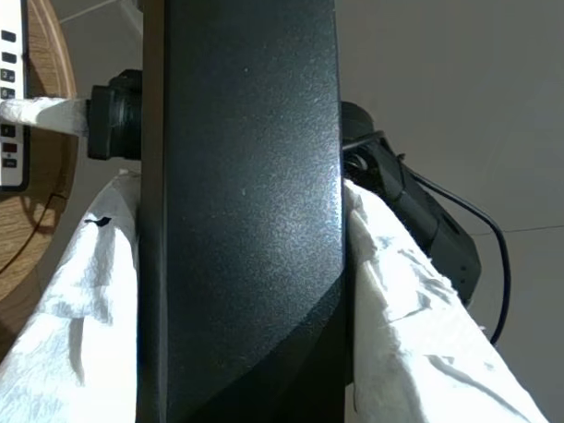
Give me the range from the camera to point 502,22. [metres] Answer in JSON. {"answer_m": 0.837}
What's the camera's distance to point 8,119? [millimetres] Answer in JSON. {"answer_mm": 452}
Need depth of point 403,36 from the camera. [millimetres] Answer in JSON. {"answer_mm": 888}
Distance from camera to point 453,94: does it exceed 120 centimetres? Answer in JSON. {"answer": false}
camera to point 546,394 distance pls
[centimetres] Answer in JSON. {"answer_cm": 81.7}
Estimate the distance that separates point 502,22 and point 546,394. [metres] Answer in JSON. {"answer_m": 0.485}
